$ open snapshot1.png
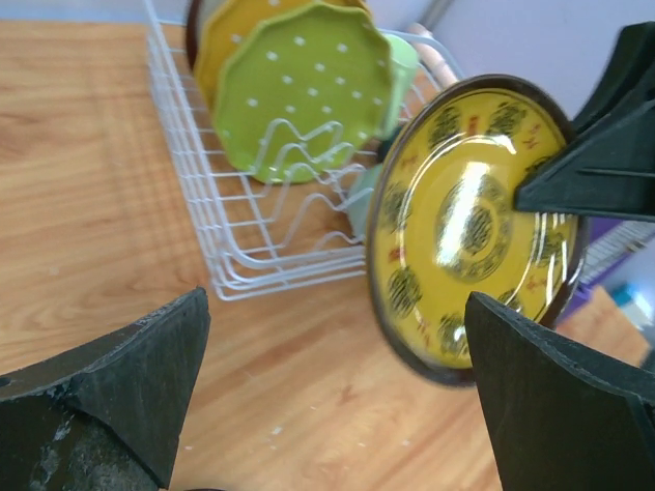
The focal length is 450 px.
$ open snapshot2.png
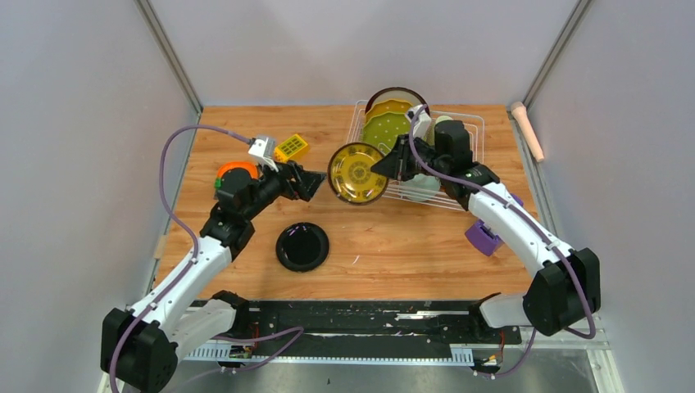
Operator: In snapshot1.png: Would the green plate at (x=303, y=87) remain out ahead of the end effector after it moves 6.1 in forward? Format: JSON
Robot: {"answer": true}
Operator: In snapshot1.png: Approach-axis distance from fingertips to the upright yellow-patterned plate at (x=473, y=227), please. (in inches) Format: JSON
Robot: {"answer_in": 2.7}
